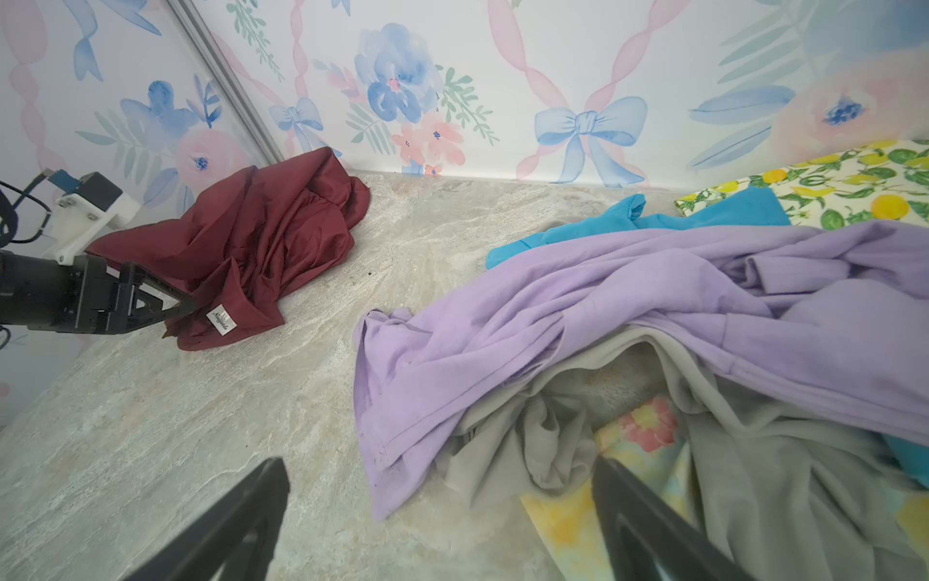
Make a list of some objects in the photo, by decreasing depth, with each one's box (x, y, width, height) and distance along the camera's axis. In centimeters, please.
- maroon cloth: [88, 148, 282, 203]; 49.2 cm
- turquoise cloth: [486, 187, 305, 82]; 34.1 cm
- lemon print cloth: [521, 396, 177, 185]; 25.2 cm
- lavender cloth: [354, 221, 575, 297]; 24.4 cm
- gray cloth: [436, 326, 491, 255]; 20.1 cm

